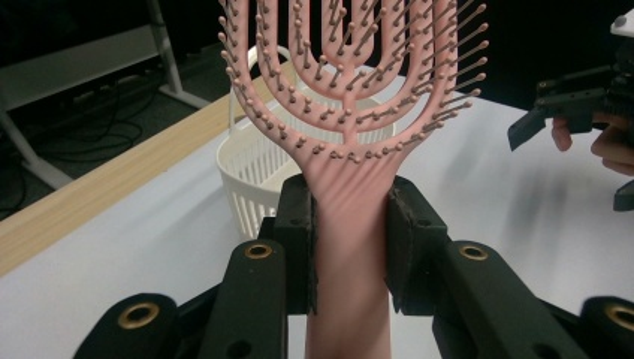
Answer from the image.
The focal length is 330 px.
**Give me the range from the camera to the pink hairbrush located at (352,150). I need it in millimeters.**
~86 mm

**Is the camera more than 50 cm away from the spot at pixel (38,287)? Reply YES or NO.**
NO

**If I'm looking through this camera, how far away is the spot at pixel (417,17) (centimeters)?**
~8.5 cm

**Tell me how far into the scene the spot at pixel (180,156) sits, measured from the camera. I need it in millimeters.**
~427 mm

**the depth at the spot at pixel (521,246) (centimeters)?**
~31.7 cm

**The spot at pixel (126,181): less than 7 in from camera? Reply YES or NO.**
NO

